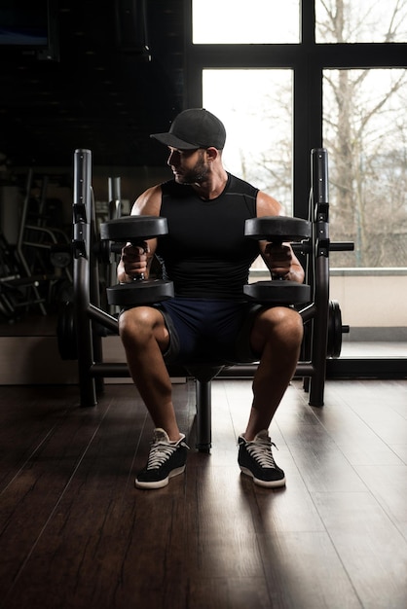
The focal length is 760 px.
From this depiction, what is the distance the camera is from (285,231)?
6.96 feet

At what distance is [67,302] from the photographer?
3463 mm

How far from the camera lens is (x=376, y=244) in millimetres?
4062

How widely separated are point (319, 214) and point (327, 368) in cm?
109

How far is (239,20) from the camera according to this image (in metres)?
4.00

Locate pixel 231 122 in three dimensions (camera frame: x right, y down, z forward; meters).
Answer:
(0.15, -0.98, 4.08)

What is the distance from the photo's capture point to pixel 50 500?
2.09 m

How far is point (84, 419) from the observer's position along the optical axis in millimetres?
3076

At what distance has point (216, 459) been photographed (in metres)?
2.49

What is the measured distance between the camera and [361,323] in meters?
4.11

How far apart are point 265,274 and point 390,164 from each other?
0.90 meters

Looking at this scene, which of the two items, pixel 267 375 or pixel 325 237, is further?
pixel 325 237

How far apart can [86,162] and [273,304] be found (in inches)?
51.0

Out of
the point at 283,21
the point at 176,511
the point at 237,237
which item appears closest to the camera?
the point at 176,511

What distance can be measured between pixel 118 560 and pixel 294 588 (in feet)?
1.29

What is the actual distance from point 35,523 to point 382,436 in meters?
1.40

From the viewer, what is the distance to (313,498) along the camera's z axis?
208 centimetres

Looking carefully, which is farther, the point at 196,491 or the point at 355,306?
the point at 355,306

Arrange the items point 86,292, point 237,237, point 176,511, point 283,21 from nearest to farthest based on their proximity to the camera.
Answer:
point 176,511 → point 237,237 → point 86,292 → point 283,21

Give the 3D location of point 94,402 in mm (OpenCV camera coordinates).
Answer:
(-480, 432, 3348)

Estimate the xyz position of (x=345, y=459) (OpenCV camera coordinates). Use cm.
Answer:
(46, 51, 248)

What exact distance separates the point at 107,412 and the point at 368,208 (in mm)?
1831

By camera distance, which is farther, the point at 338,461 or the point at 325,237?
the point at 325,237
